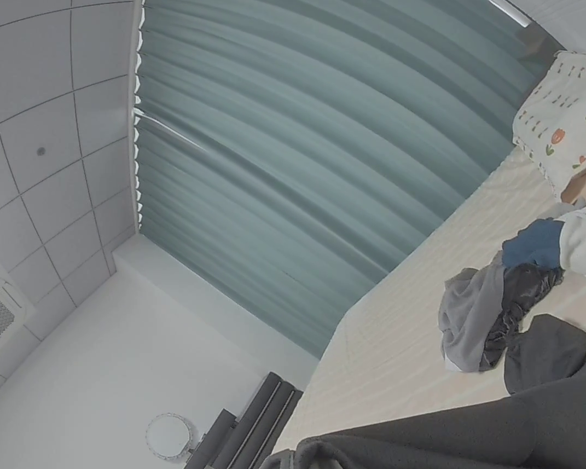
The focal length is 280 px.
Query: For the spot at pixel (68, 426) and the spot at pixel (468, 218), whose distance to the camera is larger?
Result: the spot at pixel (68, 426)
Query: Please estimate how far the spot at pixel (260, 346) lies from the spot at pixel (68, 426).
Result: 2.38 meters
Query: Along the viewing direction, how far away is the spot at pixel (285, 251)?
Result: 2.47 meters
